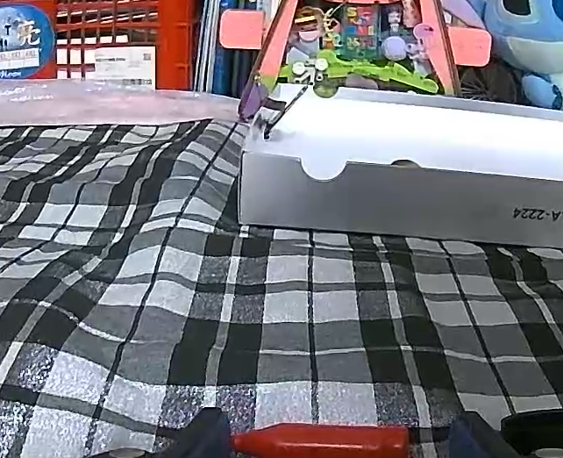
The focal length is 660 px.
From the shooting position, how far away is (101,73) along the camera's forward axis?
598mm

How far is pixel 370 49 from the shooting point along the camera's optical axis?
1.694 ft

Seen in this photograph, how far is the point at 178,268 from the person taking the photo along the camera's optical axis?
0.255m

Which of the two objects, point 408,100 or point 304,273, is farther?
point 408,100

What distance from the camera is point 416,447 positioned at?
0.167m

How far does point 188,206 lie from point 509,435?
0.598 ft

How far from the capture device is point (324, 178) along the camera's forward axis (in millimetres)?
294

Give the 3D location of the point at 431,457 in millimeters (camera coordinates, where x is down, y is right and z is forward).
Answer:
(61, 39, 164)

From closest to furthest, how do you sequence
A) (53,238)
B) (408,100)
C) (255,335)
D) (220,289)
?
(255,335)
(220,289)
(53,238)
(408,100)

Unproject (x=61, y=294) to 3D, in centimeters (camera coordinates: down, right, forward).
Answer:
(2.2, -7.7, 22.0)

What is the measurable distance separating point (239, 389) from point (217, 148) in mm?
229

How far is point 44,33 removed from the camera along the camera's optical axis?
587mm

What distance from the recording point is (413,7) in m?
0.503

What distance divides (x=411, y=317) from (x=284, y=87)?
31.1cm

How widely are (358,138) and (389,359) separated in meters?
0.276

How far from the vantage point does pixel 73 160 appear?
1.277ft

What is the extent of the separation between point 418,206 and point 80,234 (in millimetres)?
156

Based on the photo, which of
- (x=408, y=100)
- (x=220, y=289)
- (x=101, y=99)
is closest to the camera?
(x=220, y=289)

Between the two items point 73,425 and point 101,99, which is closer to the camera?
point 73,425

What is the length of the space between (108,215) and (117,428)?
0.166 metres

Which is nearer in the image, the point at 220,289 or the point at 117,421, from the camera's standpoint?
the point at 117,421

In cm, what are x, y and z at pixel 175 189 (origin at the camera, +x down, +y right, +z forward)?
(-2.0, -5.2, 31.8)

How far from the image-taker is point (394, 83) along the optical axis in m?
0.516
